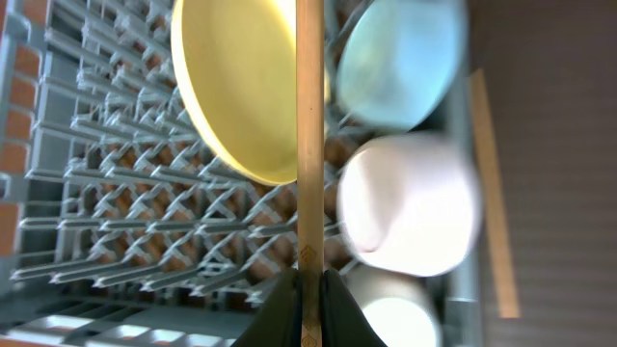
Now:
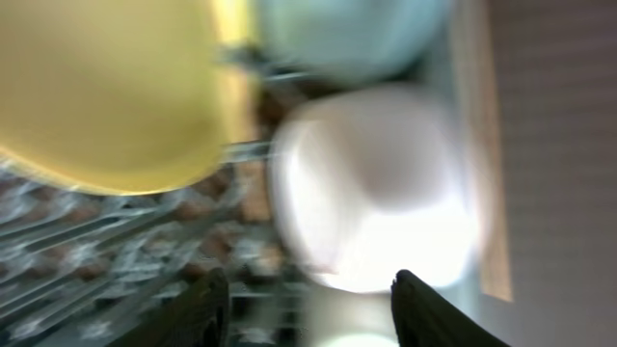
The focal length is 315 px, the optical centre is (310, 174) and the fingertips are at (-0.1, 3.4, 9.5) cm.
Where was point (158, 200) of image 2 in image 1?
[239, 212]
